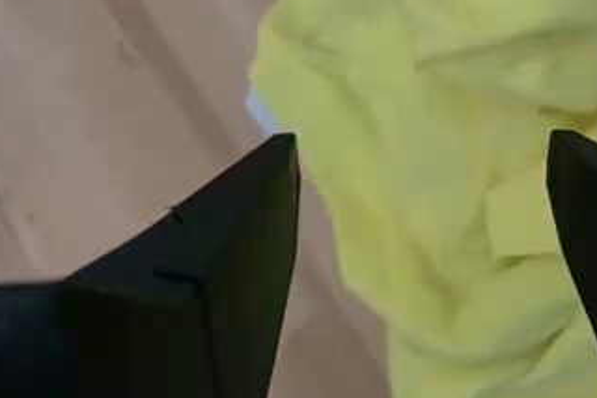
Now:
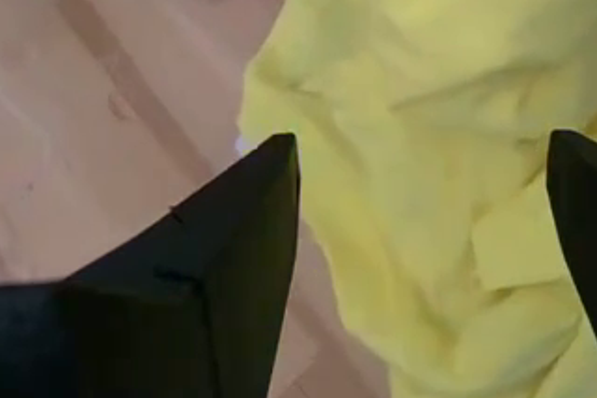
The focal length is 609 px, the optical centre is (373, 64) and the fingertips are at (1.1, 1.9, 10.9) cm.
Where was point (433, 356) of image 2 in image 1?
[434, 319]
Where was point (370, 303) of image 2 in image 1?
[373, 262]
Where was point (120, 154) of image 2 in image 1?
[125, 98]
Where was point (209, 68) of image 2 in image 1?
[222, 18]
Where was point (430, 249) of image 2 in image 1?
[439, 212]
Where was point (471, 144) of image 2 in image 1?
[493, 108]
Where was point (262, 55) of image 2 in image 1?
[278, 7]
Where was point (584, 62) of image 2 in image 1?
out of view
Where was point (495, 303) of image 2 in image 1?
[502, 270]
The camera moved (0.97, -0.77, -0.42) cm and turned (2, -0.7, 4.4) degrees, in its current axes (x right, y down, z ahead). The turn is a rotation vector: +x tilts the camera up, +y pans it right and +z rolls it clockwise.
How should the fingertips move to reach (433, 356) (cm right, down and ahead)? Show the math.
In image 1: (434, 319)
Lens distortion: small
With the camera's turn undone = (434, 319) rotated by (-2, 0.7, -4.4) degrees = (463, 339)
Shift in x = 463 - 433 = 30 px
Pixels from centre = 463 - 373 = 90 px
Depth = (focal length × move right - pixels from centre × move ahead) / shift = (609 × 0.97 - 90 × (-0.42)) / 30 = (590.73 - (-37.8)) / 30 = 628.53 / 30 = 21.0 cm
Right of the camera = (x - centre x) × depth / focal length = (433 - 373) × 21.0 / 609 = 2.1 cm
Down from the camera = (y - centre y) × depth / focal length = (356 - 64) × 21.0 / 609 = 10.1 cm
Offset = (right, down, depth) - fingertips = (2.1, 10.1, 21.0) - (1.1, 1.9, 10.9) = (1.0, 8.2, 10.1) cm
Between the fingers? no
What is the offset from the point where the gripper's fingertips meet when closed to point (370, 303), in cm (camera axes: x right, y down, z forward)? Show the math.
In image 1: (373, 262)
Lens distortion: small
With the camera's turn undone = (373, 262) rotated by (-2, 0.7, -4.4) degrees = (397, 285)
Shift in x = 397 - 370 = 27 px
Pixels from centre = 397 - 373 = 24 px
Depth = (focal length × move right - pixels from centre × move ahead) / shift = (609 × 0.97 - 24 × (-0.42)) / 27 = (590.73 - (-10.08)) / 27 = 600.81 / 27 = 22.3 cm
Right of the camera = (x - centre x) × depth / focal length = (370 - 373) × 22.3 / 609 = -0.1 cm
Down from the camera = (y - centre y) × depth / focal length = (303 - 64) × 22.3 / 609 = 8.8 cm
Offset = (right, down, depth) - fingertips = (-0.1, 8.8, 22.3) - (1.1, 1.9, 10.9) = (-1.2, 6.9, 11.4) cm
Between the fingers? no
